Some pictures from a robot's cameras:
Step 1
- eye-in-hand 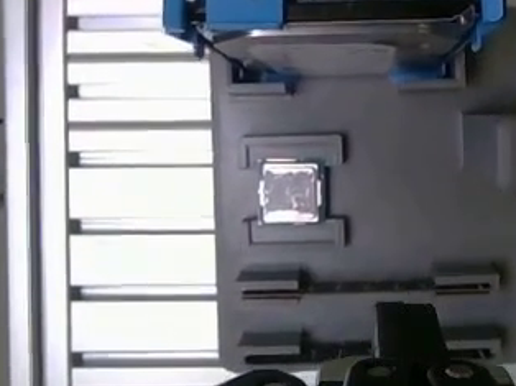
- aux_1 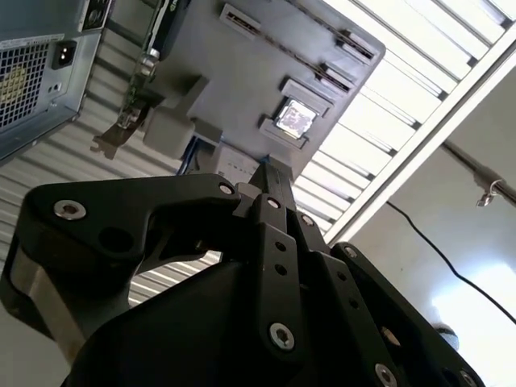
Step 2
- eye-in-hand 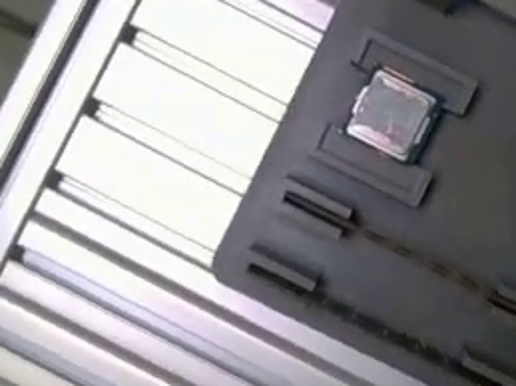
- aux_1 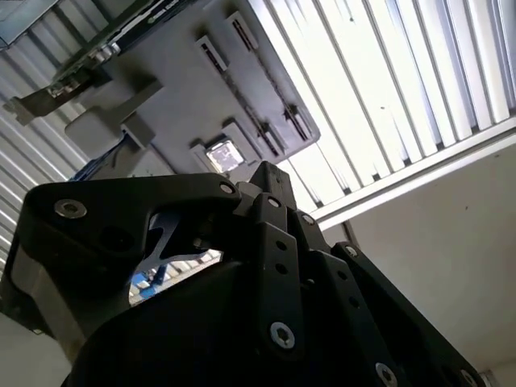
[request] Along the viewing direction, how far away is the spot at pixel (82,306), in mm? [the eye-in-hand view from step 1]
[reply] ~409 millimetres
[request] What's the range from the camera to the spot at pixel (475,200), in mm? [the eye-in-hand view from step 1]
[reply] ~360 millimetres
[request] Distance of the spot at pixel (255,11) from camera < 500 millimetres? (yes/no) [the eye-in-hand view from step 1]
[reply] yes
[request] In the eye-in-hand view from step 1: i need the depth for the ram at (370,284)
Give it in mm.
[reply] ~371 millimetres
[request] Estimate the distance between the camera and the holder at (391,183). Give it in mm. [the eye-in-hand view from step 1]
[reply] ~366 millimetres
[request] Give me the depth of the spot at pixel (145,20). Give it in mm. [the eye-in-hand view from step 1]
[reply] ~385 millimetres
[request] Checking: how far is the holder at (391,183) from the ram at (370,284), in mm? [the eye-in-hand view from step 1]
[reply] ~59 millimetres
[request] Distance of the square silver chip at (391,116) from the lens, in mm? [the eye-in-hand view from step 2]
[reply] ~354 millimetres
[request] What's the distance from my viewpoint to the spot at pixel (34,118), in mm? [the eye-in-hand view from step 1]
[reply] ~402 millimetres
